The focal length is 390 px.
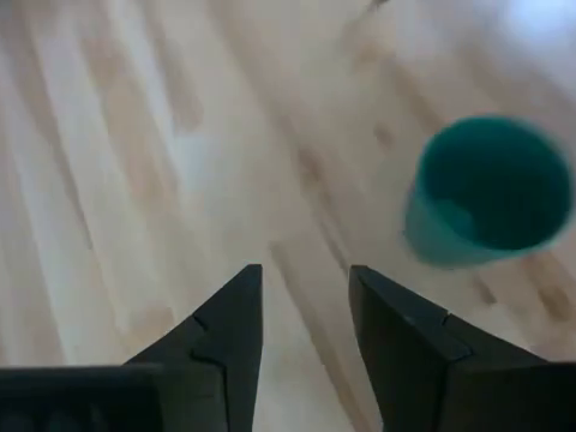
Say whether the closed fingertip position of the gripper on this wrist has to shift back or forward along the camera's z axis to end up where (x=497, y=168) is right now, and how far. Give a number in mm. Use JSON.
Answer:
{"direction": "forward", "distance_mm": 132}

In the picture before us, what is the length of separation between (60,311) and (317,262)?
8.37 inches

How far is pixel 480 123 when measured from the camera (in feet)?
0.71

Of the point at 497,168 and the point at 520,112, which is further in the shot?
the point at 520,112

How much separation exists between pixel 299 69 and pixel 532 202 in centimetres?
23.0

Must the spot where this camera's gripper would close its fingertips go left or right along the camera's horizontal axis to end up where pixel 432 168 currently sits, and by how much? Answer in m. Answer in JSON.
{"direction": "right", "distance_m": 0.083}

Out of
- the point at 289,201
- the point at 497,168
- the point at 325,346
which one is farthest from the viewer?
the point at 289,201

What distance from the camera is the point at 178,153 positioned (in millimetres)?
351

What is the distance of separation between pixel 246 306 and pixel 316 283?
22.8cm

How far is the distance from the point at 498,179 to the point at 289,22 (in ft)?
0.83

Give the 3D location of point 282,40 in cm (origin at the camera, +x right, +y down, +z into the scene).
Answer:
(-0.5, -17.1, 37.9)

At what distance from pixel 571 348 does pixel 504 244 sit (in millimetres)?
96

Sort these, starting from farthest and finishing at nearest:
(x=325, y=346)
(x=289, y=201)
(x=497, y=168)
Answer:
(x=289, y=201)
(x=325, y=346)
(x=497, y=168)

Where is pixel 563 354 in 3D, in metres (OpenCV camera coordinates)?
(0.187, 0.094, 0.269)

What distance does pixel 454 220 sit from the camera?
0.30m

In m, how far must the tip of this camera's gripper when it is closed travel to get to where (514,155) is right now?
0.18

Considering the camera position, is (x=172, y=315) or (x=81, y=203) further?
(x=81, y=203)

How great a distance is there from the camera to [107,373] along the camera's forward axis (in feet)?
0.11

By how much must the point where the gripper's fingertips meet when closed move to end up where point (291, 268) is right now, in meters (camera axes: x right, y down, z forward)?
(-0.006, 0.023, 0.197)

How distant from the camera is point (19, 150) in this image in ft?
1.21

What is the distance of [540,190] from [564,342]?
0.402 feet

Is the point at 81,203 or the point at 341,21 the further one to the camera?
the point at 341,21

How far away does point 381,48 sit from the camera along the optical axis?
14.34 inches

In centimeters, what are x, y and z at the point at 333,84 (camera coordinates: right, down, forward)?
(4.1, -12.0, 35.7)

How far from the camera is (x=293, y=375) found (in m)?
0.28

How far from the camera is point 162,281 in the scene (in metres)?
0.31

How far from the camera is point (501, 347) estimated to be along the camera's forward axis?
0.07 m
